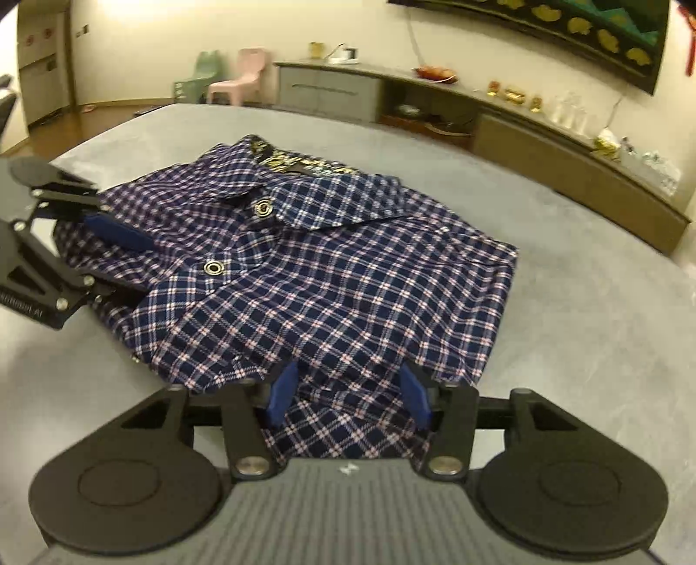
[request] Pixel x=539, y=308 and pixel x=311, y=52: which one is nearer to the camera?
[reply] pixel x=539, y=308
